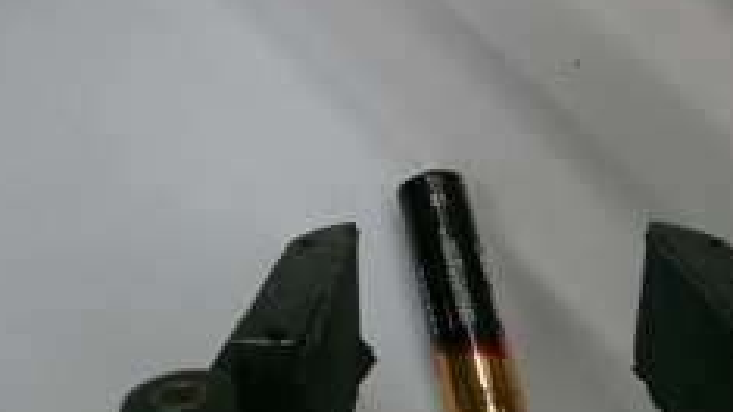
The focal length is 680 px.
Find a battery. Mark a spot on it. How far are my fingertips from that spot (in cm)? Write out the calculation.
Where the fingertips would meet: at (495, 273), depth ≈ 11.2 cm
Battery: at (472, 354), depth ≈ 12.1 cm
Ahead = object depth − fingertip depth = 12.1 − 11.2 = 0.9 cm
Right of the fingertips ≈ -0.3 cm
Down from the fingertips ≈ 1.5 cm
Total distance = √(ahead² + right² + down²) = √(0.9² + (-0.3)² + 1.5²) = 1.8 cm
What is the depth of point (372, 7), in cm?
16.4
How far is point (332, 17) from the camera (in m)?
0.163
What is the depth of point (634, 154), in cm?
14.9
